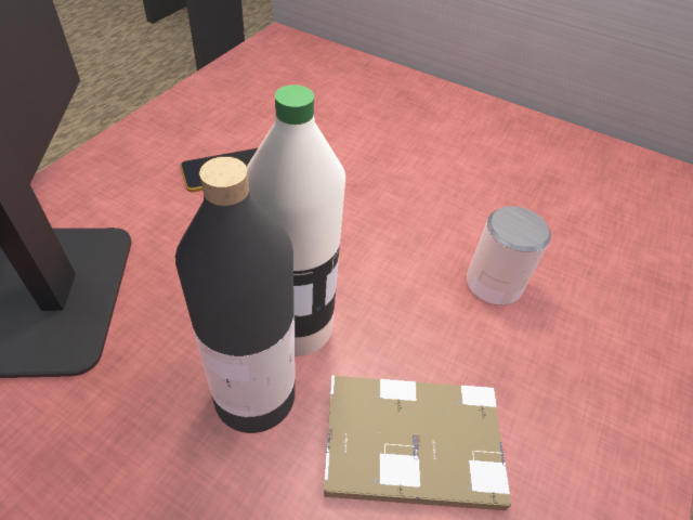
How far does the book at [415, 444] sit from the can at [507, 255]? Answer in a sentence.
distance from the can at [507, 255] to the book at [415, 444] is roughly 0.235 m
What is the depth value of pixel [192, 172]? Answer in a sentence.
Pixel [192, 172] appears at a camera distance of 0.789 m.
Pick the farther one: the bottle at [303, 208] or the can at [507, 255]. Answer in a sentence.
For the bottle at [303, 208] versus the can at [507, 255], the deeper object is the can.
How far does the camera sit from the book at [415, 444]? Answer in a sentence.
Along the camera's viewing axis, the book at [415, 444] is 0.530 m out.
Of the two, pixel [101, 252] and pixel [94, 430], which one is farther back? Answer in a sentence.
Between pixel [101, 252] and pixel [94, 430], the more distant from the lens is pixel [101, 252].
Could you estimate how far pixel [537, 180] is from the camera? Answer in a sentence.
From the lens, pixel [537, 180] is about 0.845 m away.
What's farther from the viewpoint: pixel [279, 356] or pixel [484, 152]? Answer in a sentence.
Given pixel [279, 356] and pixel [484, 152], the farther one from the lens is pixel [484, 152].
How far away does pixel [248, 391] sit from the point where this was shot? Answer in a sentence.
The camera sees pixel [248, 391] at a depth of 0.473 m.
